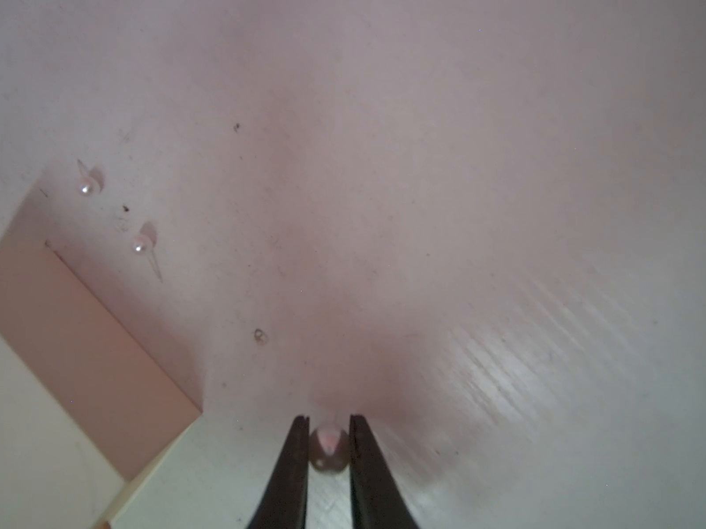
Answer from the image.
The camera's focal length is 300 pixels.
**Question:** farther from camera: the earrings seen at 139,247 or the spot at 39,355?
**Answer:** the earrings seen at 139,247

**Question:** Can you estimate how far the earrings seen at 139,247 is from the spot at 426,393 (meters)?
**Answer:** 0.117 meters

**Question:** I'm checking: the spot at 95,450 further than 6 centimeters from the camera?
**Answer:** yes

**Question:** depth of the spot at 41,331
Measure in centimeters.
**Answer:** 8.8 centimeters

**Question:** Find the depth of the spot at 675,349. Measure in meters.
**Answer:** 0.097 meters

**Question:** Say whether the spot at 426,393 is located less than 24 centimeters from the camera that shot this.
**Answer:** yes

